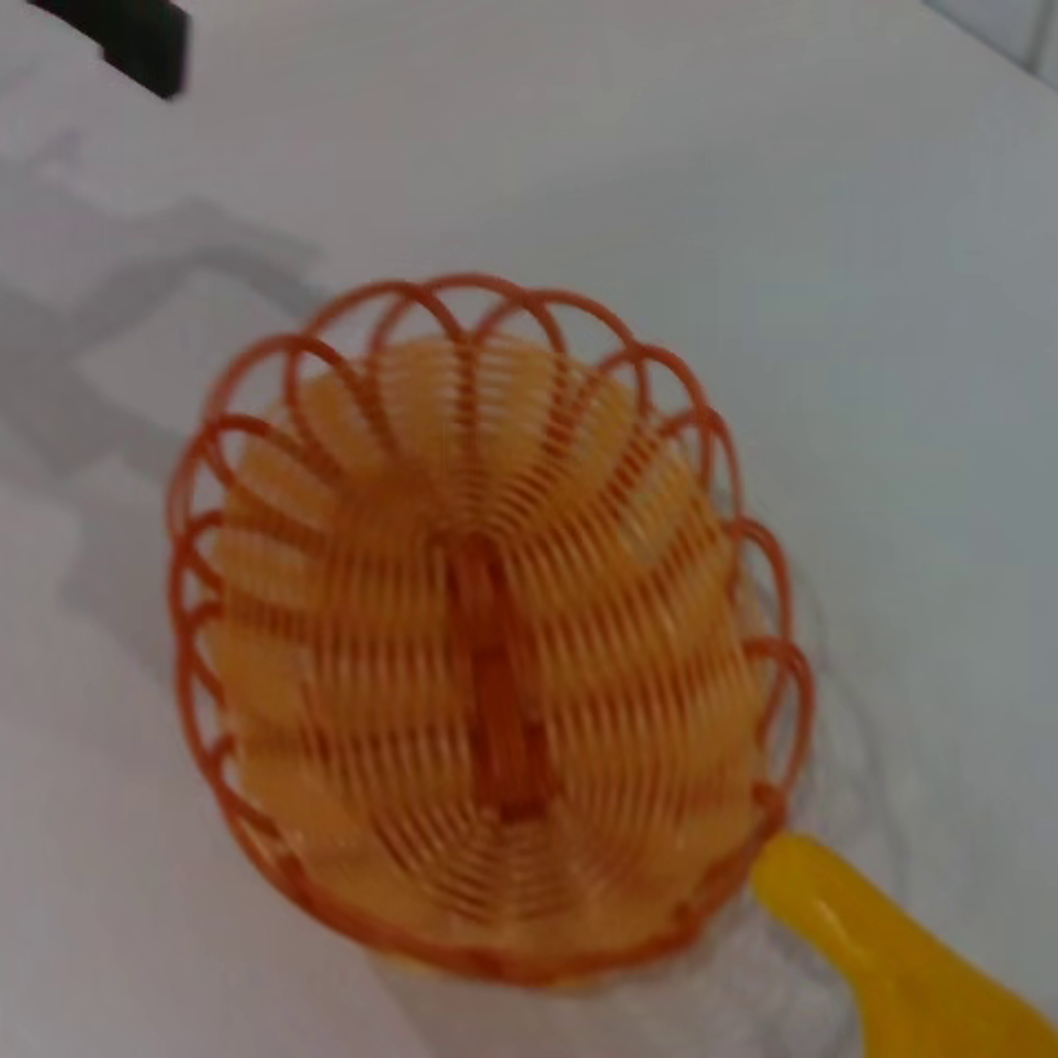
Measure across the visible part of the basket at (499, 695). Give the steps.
Physical size ≈ 14.1 cm
Edge pixels: (179, 699), (782, 561)
Size in pixels = sqrt((782 - 179)^2 + (699 - 561)^2) = 619 px
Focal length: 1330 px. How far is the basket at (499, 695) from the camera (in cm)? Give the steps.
Distance = focal length * physical size / size in pixels = 1330 * 14.1 / 619 = 30.3 cm
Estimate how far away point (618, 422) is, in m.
0.33
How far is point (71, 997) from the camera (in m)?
0.26
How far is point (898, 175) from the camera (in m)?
0.44
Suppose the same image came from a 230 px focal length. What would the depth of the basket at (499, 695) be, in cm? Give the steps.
Distance = focal length * physical size / size in pixels = 230 * 14.1 / 619 = 5.2 cm
